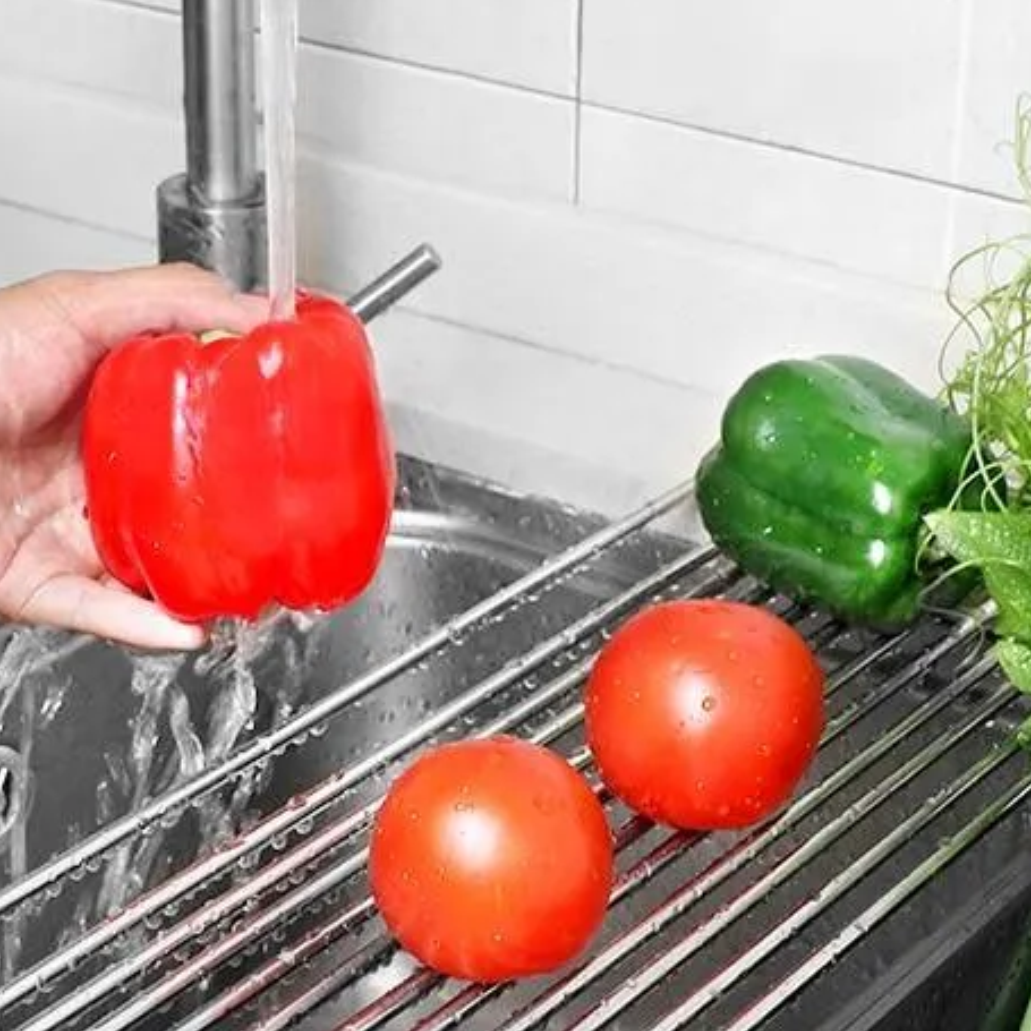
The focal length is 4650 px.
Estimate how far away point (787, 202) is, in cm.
162.5
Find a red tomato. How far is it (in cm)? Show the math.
Position in the image: (492, 859)
Endpoints: (406, 769), (578, 952)
Span in the image = √((578 - 406)² + (952 - 769)²) = 251 px
Actual span ≈ 7.0 cm
Distance from the camera = focal length × actual span / span in the image = 4650 × 7.0 / 251 = 129.7 cm
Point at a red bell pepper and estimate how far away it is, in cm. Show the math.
Position in the image: (241, 465)
Endpoints: (91, 529), (381, 406)
Span in the image = √((381 - 91)² + (529 - 406)²) = 315 px
Actual span ≈ 9.3 cm
Distance from the camera = focal length × actual span / span in the image = 4650 × 9.3 / 315 = 137.3 cm
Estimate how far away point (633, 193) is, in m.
1.664
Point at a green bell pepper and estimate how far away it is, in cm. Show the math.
Position in the image: (832, 483)
Endpoints: (796, 363), (878, 628)
Span in the image = √((878 - 796)² + (628 - 363)²) = 277 px
Actual span ≈ 8.8 cm
Distance from the camera = focal length × actual span / span in the image = 4650 × 8.8 / 277 = 147.7 cm
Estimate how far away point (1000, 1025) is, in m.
1.361
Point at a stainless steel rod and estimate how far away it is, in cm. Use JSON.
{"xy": [175, 796], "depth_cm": 135.4}
